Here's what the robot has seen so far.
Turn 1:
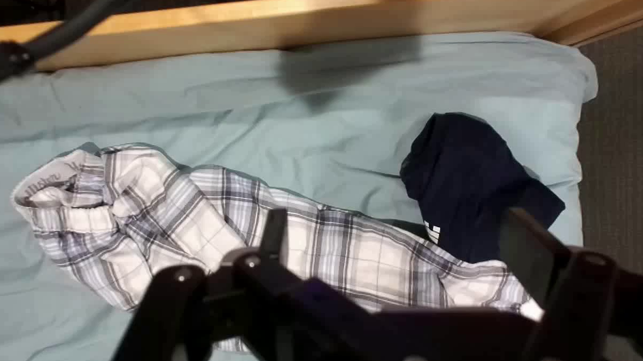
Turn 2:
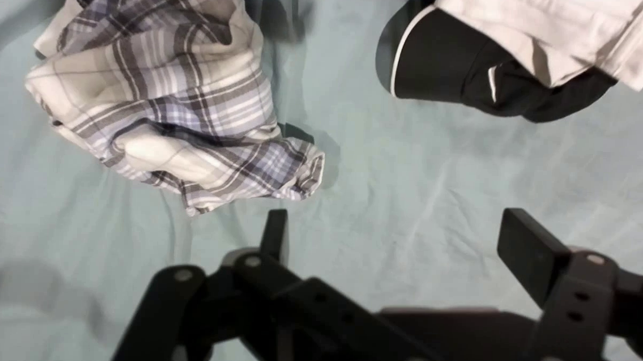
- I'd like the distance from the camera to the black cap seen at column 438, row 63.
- 389 mm
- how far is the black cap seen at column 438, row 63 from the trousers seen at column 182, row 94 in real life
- 244 mm
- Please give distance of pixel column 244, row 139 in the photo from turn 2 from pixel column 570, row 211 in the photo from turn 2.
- 507 mm
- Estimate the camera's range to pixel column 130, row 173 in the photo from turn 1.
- 580 mm
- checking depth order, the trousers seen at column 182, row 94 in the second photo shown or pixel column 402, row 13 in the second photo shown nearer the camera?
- the trousers seen at column 182, row 94 in the second photo shown
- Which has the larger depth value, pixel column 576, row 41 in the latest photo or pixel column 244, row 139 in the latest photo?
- pixel column 244, row 139 in the latest photo
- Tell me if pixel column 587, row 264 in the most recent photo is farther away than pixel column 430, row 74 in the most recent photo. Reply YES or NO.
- NO
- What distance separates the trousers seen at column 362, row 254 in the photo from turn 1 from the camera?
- 592 mm
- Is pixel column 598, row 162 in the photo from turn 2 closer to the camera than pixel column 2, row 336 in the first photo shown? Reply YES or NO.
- YES
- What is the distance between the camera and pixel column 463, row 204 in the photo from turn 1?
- 546 mm
